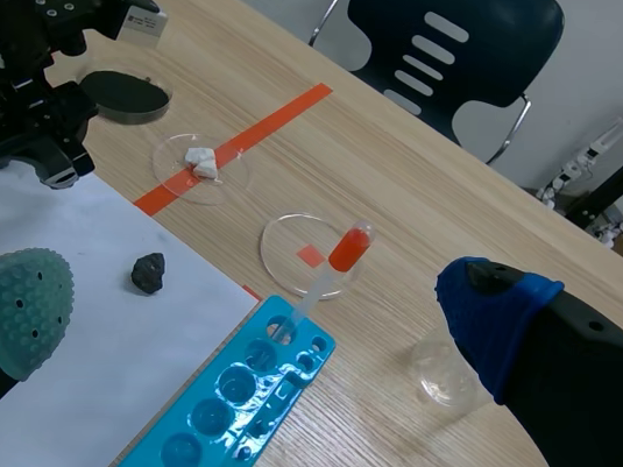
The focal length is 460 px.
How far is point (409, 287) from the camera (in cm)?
42.3
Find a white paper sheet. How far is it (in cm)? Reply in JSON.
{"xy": [132, 348], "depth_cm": 30.5}
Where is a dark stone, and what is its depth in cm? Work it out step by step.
Position in the image: (147, 273)
Edge pixels: (145, 291), (150, 254)
Apparent span = √((150 − 145)² + (291 − 254)²) = 37 px
Real span ≈ 2.7 cm
Depth = focal length × real span / apparent span = 460 × 2.7 / 37 = 33.6 cm
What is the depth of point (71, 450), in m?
0.259
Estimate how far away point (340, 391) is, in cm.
33.8
